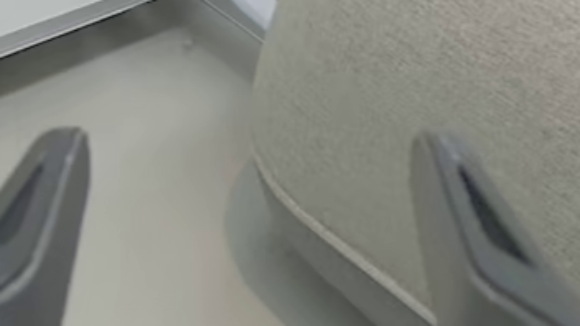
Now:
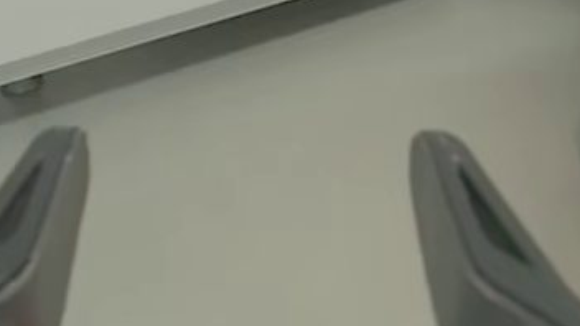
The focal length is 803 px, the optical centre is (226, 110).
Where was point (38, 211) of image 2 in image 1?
on the gripper
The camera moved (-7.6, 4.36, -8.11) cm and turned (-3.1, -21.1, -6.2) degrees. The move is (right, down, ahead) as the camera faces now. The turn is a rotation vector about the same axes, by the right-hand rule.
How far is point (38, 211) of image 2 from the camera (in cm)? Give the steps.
Match in image 1: it moves with the camera, so can't triangulate
Estimated depth ≈ 8.9 cm
